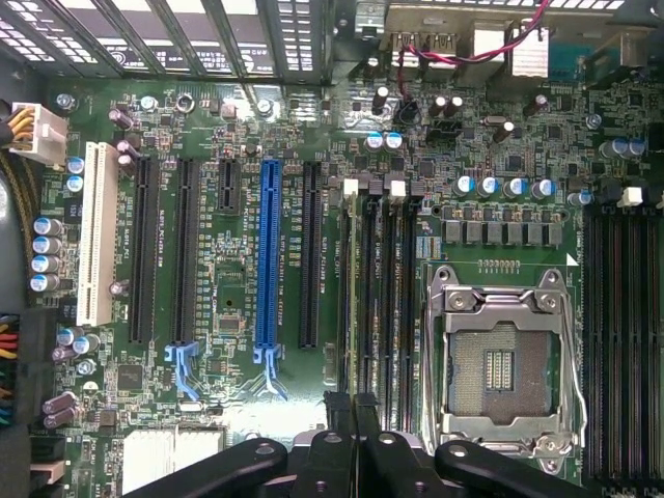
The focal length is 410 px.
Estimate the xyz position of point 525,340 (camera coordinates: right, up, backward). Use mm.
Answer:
(98, -44, -204)

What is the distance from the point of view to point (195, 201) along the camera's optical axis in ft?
0.673

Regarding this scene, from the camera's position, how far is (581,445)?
0.202m

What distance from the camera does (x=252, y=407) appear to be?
0.663 ft

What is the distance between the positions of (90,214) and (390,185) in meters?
0.142

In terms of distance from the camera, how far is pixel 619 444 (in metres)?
0.205

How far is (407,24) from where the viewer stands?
0.616ft

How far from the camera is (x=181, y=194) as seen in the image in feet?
0.672

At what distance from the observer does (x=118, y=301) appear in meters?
0.202

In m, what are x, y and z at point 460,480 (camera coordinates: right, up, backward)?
(0.029, -0.051, -0.090)

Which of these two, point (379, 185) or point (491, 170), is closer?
point (379, 185)

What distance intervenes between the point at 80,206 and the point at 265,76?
0.113 m

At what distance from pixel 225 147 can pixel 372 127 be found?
0.076 meters

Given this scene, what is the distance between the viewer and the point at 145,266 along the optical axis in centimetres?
20.2

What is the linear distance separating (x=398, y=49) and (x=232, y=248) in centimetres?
12.7

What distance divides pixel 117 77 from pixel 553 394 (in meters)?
0.274

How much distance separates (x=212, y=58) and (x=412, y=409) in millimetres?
195

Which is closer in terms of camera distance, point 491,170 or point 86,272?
point 86,272

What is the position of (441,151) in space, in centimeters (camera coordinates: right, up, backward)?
(5.7, 5.3, -21.1)

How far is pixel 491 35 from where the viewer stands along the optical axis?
18.5cm
